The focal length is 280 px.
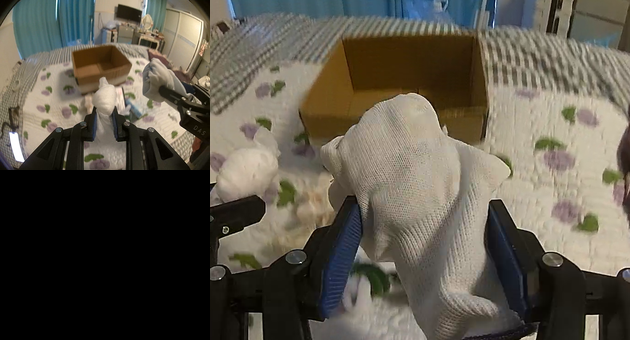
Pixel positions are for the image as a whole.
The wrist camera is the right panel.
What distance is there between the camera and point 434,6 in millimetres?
1560

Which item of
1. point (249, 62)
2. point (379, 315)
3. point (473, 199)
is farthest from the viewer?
point (249, 62)

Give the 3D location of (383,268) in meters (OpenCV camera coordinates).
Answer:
(-0.033, 0.090, 0.246)

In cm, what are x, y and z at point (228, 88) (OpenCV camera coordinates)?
(-40.4, -15.6, 47.7)

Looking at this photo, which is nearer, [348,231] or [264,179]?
[348,231]

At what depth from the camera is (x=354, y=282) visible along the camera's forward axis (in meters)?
0.234

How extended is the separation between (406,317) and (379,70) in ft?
1.225

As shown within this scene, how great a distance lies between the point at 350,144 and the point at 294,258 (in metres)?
0.056

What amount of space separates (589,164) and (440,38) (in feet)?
0.968

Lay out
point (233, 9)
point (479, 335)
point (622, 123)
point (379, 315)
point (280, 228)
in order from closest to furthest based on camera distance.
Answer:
1. point (479, 335)
2. point (379, 315)
3. point (280, 228)
4. point (622, 123)
5. point (233, 9)

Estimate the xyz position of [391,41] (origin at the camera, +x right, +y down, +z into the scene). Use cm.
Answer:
(-4.4, -19.9, 40.6)

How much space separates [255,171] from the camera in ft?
0.507

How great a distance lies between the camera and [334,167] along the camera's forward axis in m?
0.121

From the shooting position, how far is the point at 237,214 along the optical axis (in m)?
0.137

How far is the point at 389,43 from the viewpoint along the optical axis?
40.9 cm

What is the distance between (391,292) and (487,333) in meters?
0.181

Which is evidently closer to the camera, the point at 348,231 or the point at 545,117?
the point at 348,231

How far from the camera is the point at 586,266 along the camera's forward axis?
254 millimetres

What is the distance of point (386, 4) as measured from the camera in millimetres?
2065

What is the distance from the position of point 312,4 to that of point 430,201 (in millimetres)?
1496

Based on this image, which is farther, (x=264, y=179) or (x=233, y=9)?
(x=233, y=9)

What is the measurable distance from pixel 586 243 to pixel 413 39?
373 mm

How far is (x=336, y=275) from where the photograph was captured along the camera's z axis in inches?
3.23
